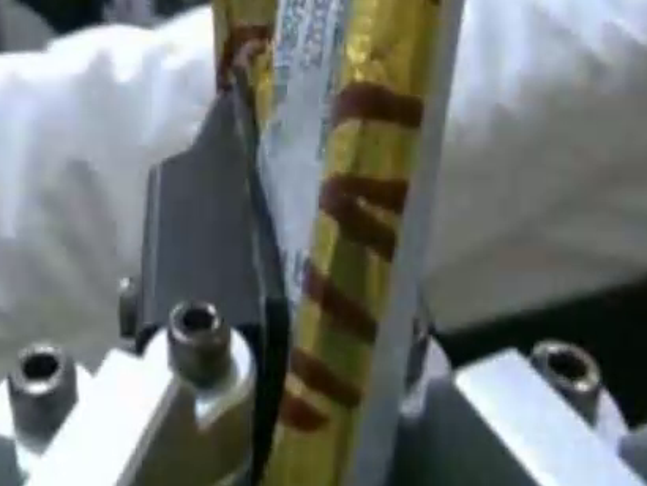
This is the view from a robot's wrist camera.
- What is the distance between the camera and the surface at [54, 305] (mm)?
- 523 mm.
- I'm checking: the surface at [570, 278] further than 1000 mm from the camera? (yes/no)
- No.
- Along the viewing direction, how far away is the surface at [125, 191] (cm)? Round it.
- 54 cm.
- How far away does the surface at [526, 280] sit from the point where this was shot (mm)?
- 673 mm.
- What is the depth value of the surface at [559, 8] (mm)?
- 646 mm.
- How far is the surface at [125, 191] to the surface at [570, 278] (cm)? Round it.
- 38 cm.
